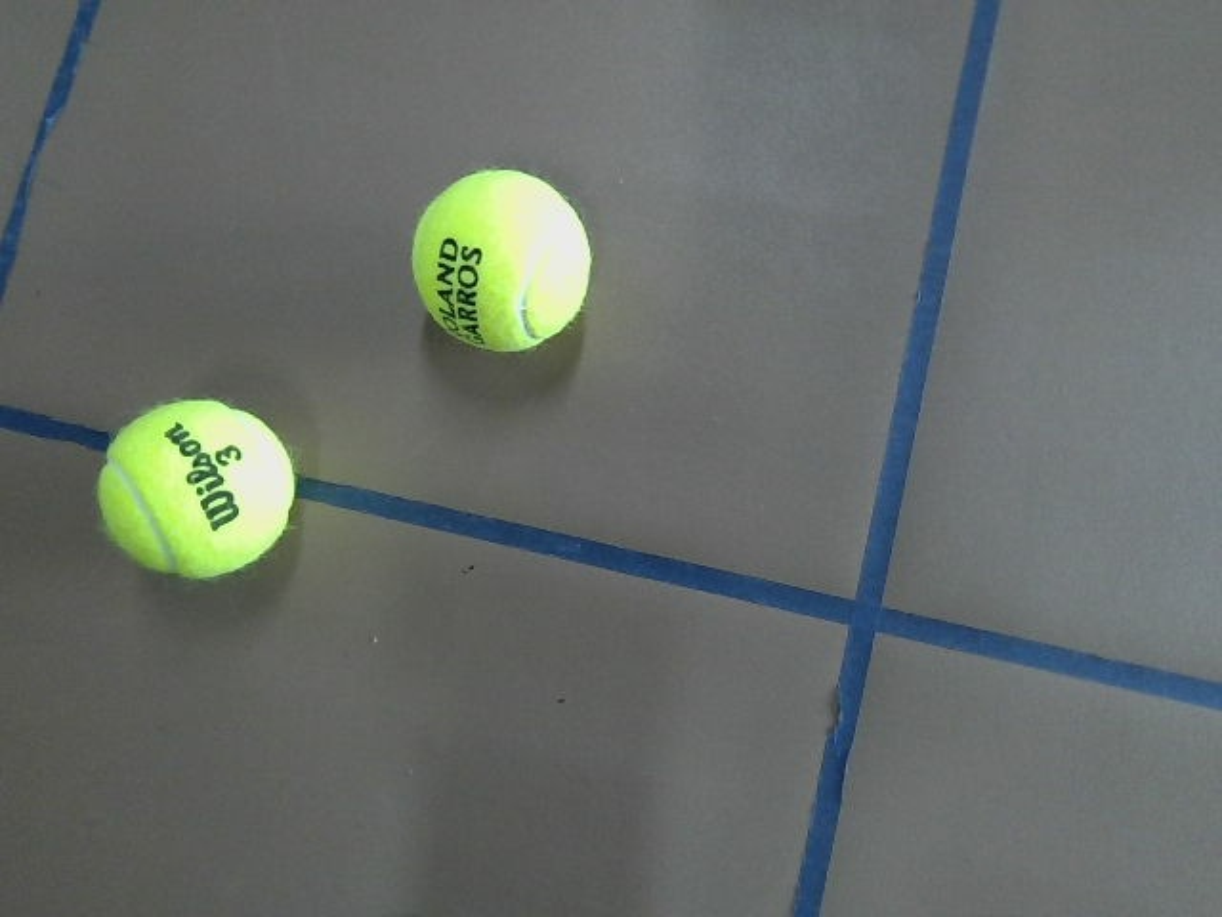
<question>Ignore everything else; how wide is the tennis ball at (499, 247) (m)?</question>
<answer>about 0.065 m</answer>
